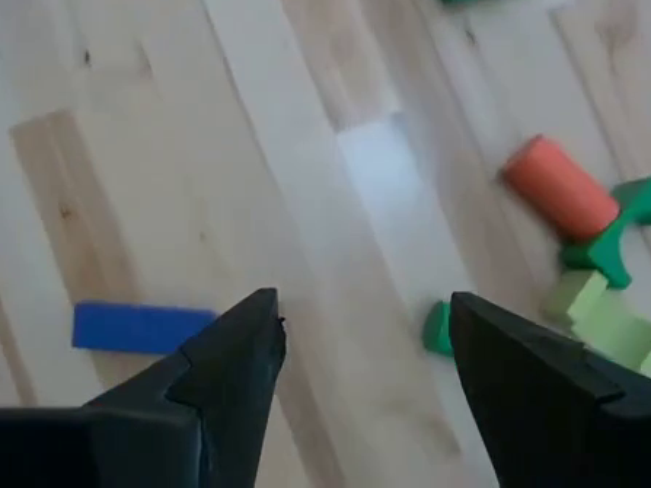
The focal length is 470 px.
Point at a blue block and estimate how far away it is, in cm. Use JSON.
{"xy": [134, 328], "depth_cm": 25.5}
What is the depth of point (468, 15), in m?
0.291
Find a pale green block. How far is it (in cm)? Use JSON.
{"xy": [568, 305], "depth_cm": 25.3}
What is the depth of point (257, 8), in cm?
28.5
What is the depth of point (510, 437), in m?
0.077
